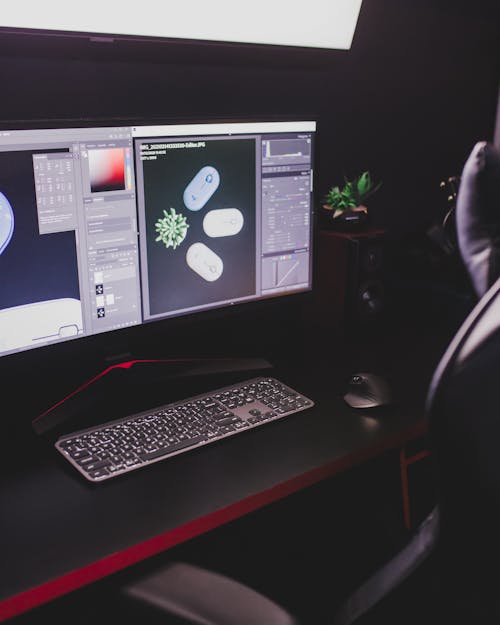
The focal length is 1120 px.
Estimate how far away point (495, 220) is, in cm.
195.4
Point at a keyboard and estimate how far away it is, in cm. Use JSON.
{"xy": [177, 427], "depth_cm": 185.2}
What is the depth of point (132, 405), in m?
1.967
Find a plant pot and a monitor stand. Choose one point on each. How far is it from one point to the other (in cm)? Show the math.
Plant pot: at (346, 218), depth ≈ 235.8 cm
Monitor stand: at (142, 388), depth ≈ 201.7 cm
Difference in the image plane ≈ 52.1 cm
Depth difference = 235.8 − 201.7 = 34.1 cm
Total distance = √(difference in the image plane² + depth difference²) = √(52.1² + 34.1²) = 62.3 cm
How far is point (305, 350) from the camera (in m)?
2.273
